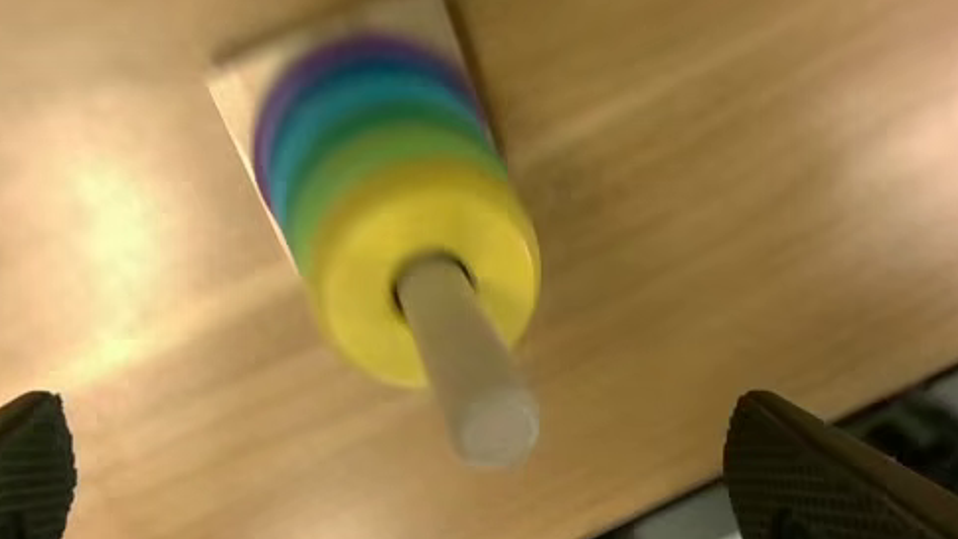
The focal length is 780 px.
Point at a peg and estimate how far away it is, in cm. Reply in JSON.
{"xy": [471, 370], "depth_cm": 11.7}
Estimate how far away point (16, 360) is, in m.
0.293
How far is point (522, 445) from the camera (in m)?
0.112
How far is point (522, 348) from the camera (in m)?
0.324
